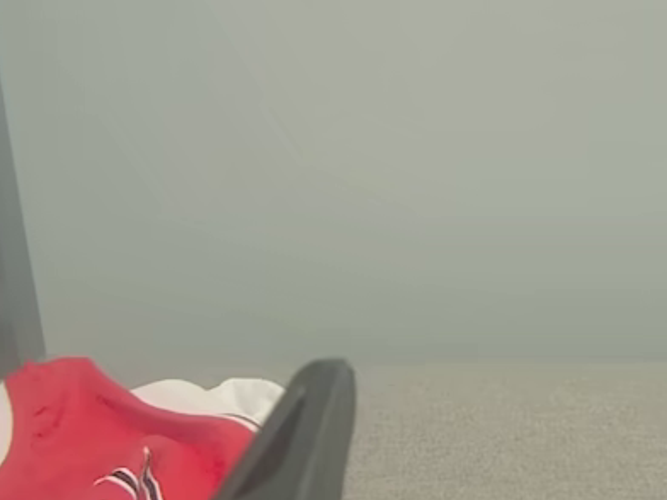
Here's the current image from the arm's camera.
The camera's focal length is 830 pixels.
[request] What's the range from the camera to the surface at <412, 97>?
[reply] Approx. 75.2 centimeters
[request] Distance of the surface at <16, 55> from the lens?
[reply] Approx. 79.1 centimeters
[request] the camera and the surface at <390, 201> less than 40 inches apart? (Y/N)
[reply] Y
